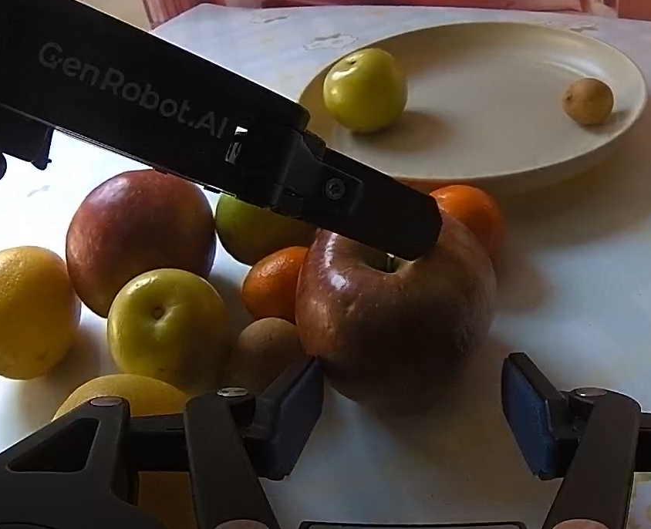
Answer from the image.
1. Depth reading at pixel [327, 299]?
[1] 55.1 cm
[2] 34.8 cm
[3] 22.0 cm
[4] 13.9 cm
4
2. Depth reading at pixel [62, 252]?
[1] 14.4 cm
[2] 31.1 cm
2
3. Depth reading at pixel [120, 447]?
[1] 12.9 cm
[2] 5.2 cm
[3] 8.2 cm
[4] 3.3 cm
3
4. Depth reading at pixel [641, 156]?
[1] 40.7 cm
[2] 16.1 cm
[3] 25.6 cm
3
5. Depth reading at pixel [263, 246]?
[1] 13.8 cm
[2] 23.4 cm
2
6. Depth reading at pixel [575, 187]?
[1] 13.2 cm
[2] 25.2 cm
2
